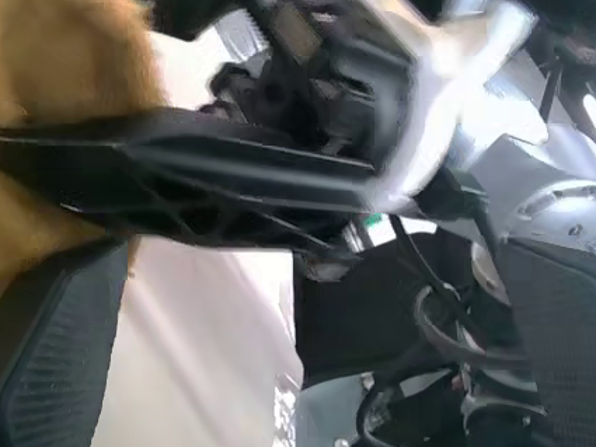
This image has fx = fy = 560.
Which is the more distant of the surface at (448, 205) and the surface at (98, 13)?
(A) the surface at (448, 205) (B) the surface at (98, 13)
A
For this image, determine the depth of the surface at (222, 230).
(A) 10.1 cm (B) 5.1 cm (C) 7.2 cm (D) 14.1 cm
A
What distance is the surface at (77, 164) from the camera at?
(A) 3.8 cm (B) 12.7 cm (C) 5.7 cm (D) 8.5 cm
D
